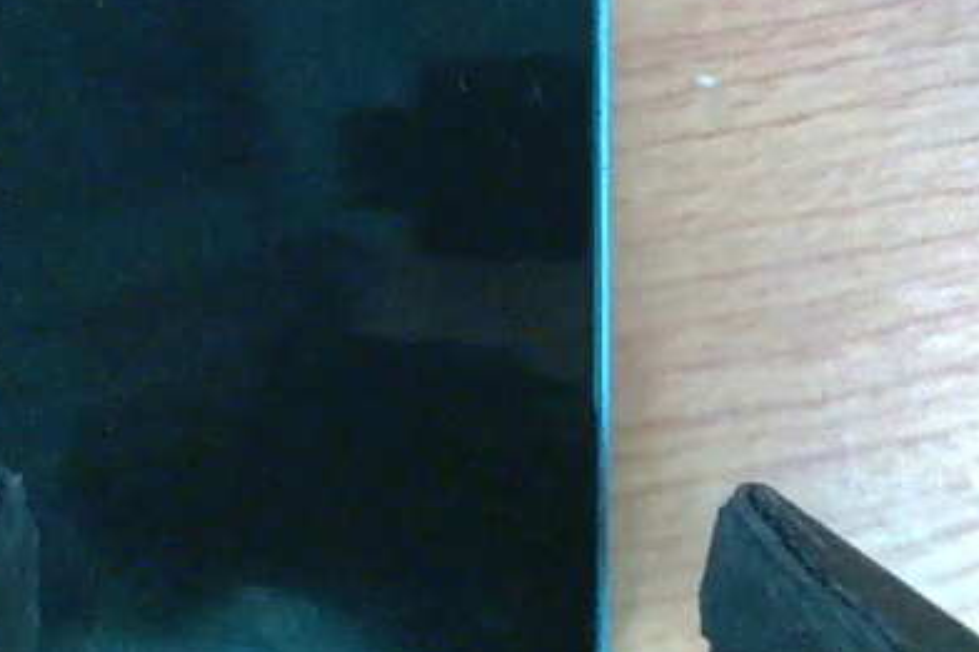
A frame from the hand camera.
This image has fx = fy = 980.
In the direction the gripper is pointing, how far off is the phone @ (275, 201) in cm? About 2.1 cm.
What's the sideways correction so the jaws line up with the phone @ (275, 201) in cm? Left: 1.1 cm.
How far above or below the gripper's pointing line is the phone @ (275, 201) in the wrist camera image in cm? Up: 2.3 cm.
